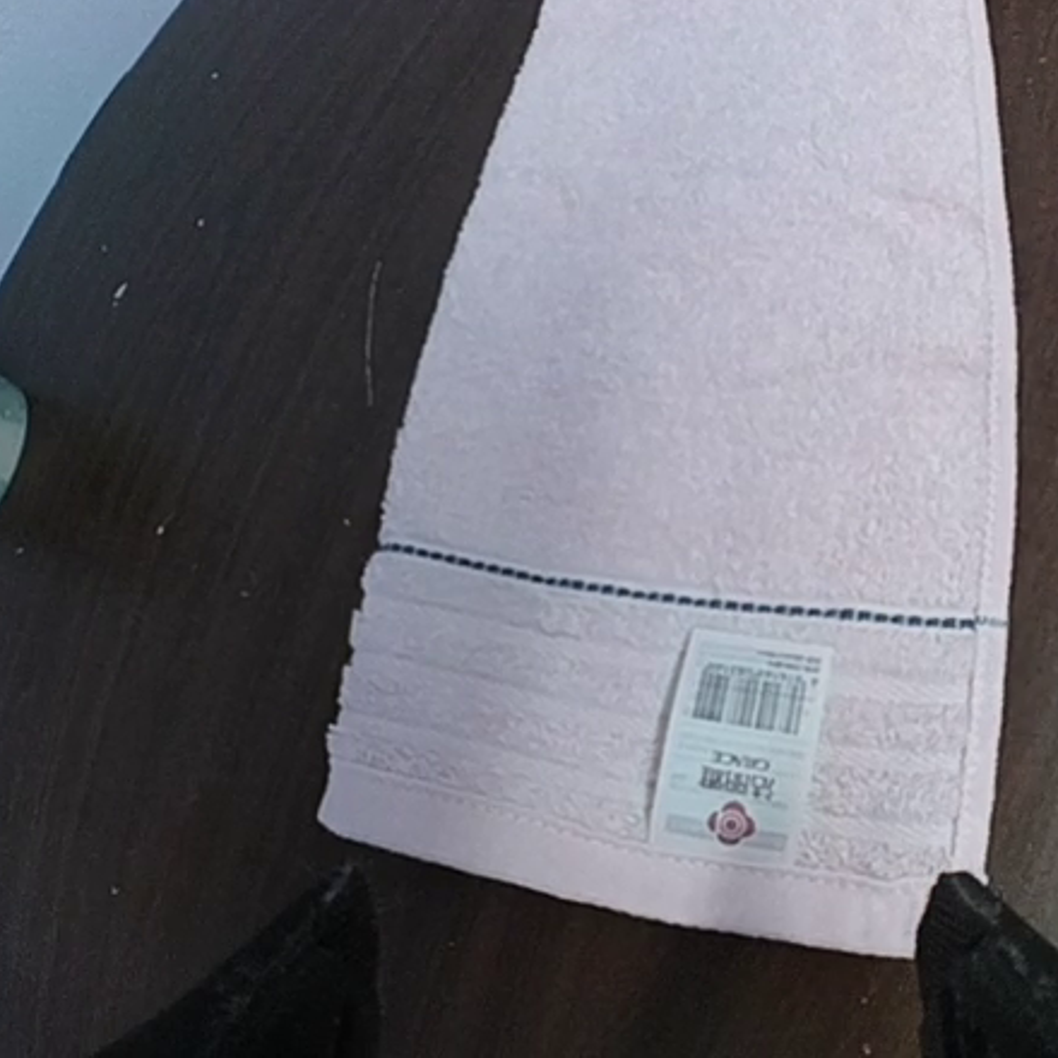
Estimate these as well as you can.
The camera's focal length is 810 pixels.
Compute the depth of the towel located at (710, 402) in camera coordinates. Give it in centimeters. 19.4
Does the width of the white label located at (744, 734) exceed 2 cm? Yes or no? yes
